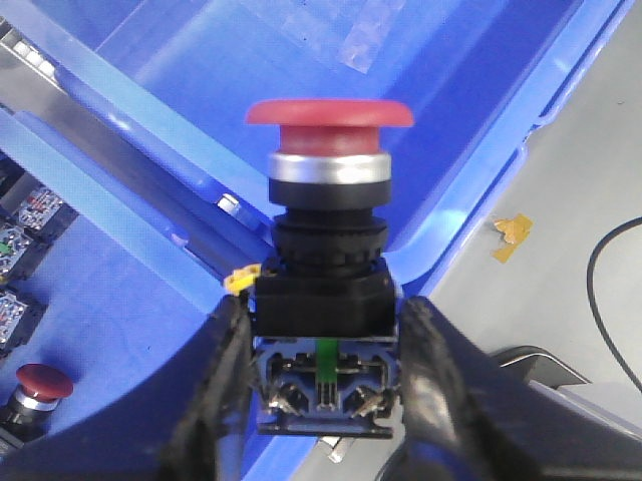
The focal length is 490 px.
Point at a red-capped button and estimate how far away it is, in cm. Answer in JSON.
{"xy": [45, 385], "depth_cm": 33.0}
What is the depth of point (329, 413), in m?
0.11
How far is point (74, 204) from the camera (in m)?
0.22
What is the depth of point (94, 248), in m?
0.38
